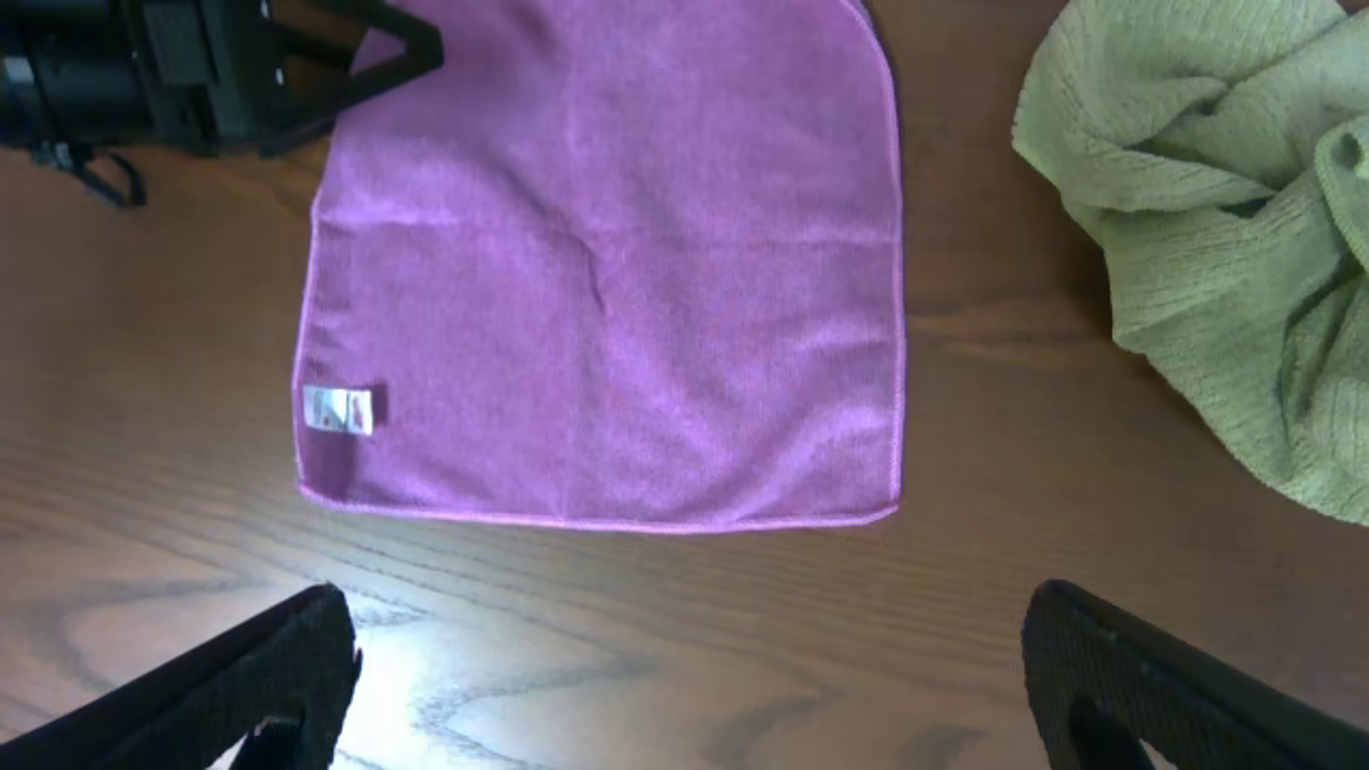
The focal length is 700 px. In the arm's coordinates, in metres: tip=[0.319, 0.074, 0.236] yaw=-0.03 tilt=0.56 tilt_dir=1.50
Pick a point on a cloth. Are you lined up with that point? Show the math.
Cloth: at (606, 289)
Where the gripper would land: (667, 518)
Error right in the picture ≈ -0.031 m
Error up in the picture ≈ 0.111 m
Picture right, in the arm's axes = (cos(yaw), sin(yaw)) = (cos(-0.03), sin(-0.03)) = (1.000, -0.030)
Picture up, in the arm's axes = (-sin(yaw), cos(yaw)) = (0.030, 1.000)
Move = error right * picture right + error up * picture up = -0.031 * (1.000, -0.030) + 0.111 * (0.030, 1.000) = (-0.028, 0.112) m
Target = tip + move = (0.319, 0.074) + (-0.028, 0.112) = (0.291, 0.186) m
Distance to move = sqrt((-0.028)^2 + 0.112^2) = 0.115 m
Lined up (within 0.02 m)? 0.115 >= 0.02, so no
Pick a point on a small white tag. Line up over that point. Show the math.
Small white tag: at (334, 407)
Where the gripper would land: (667, 518)
Error right in the picture ≈ -0.164 m
Error up in the picture ≈ 0.051 m
Picture right, in the arm's axes = (cos(yaw), sin(yaw)) = (cos(-0.03), sin(-0.03)) = (1.000, -0.030)
Picture up, in the arm's axes = (-sin(yaw), cos(yaw)) = (0.030, 1.000)
Move = error right * picture right + error up * picture up = -0.164 * (1.000, -0.030) + 0.051 * (0.030, 1.000) = (-0.162, 0.056) m
Target = tip + move = (0.319, 0.074) + (-0.162, 0.056) = (0.157, 0.130) m
Distance to move = sqrt((-0.162)^2 + 0.056^2) = 0.171 m
Lined up already (within 0.02 m)? 0.171 >= 0.02, so no
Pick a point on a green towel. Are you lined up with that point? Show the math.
Green towel: at (1190, 129)
Where the gripper would land: (667, 518)
Error right in the picture ≈ 0.248 m
Error up in the picture ≈ 0.187 m
Picture right, in the arm's axes = (cos(yaw), sin(yaw)) = (cos(-0.03), sin(-0.03)) = (1.000, -0.030)
Picture up, in the arm's axes = (-sin(yaw), cos(yaw)) = (0.030, 1.000)
Move = error right * picture right + error up * picture up = 0.248 * (1.000, -0.030) + 0.187 * (0.030, 1.000) = (0.254, 0.180) m
Target = tip + move = (0.319, 0.074) + (0.254, 0.180) = (0.573, 0.254) m
Distance to move = sqrt(0.254^2 + 0.180^2) = 0.311 m
Lined up (within 0.02 m)? 0.311 >= 0.02, so no
